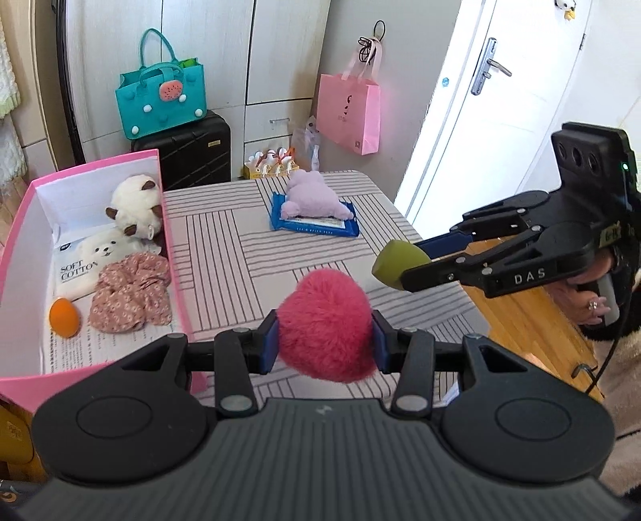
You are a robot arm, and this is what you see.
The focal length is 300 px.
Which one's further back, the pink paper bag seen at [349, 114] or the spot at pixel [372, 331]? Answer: pink paper bag seen at [349, 114]
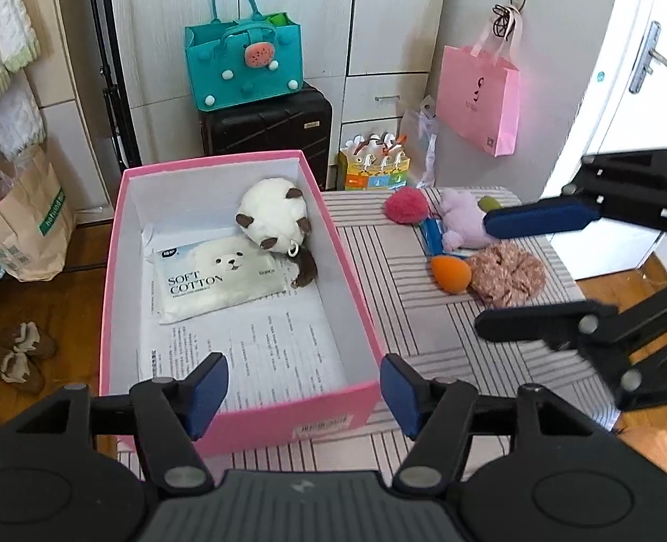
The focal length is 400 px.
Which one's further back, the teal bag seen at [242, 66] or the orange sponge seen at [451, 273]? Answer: teal bag
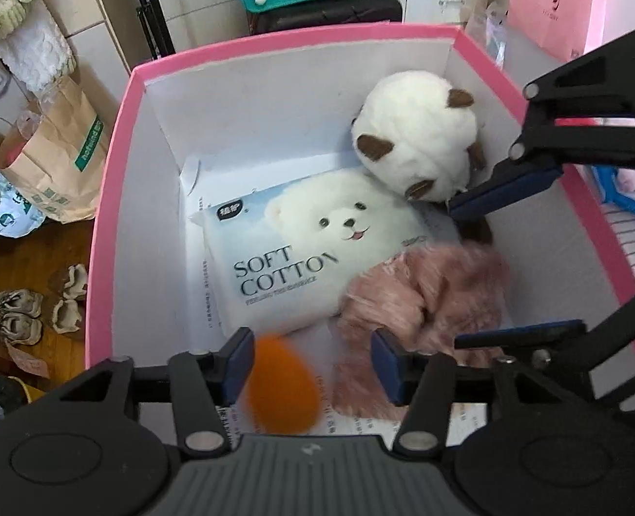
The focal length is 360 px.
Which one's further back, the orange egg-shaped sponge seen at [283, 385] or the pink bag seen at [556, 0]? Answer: pink bag
